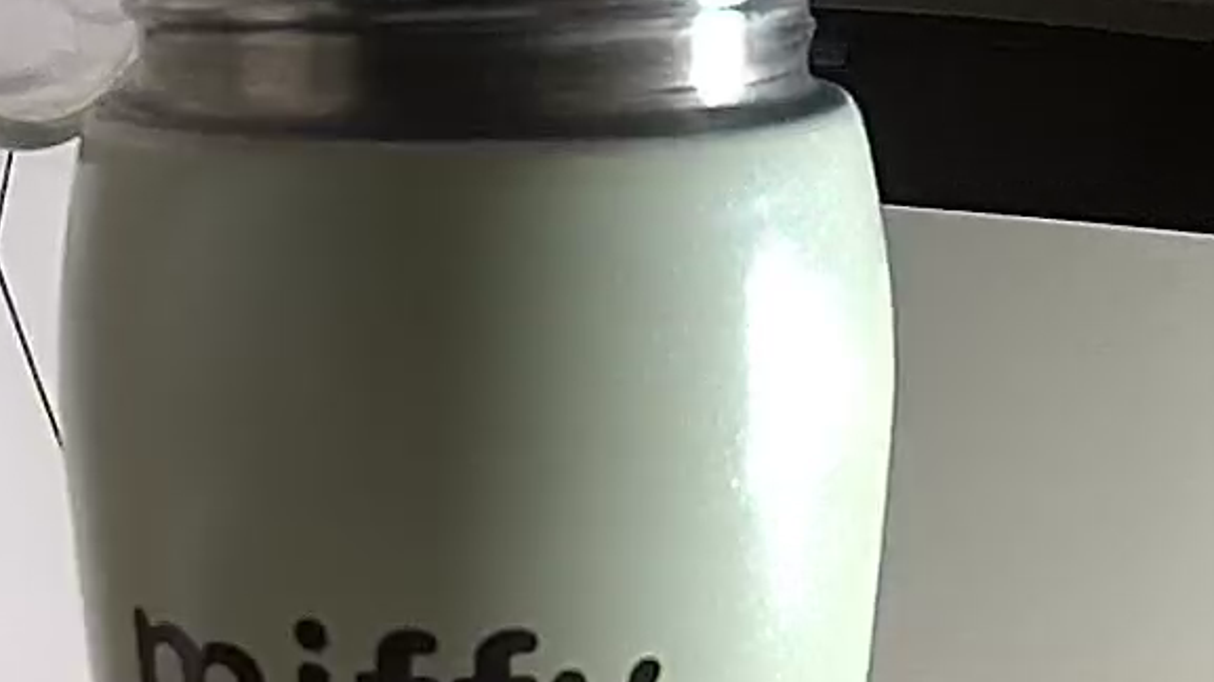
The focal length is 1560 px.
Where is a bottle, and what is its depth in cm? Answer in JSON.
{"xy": [476, 293], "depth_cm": 8.1}
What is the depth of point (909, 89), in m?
3.130
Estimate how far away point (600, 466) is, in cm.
8.4
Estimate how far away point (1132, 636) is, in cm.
135.4
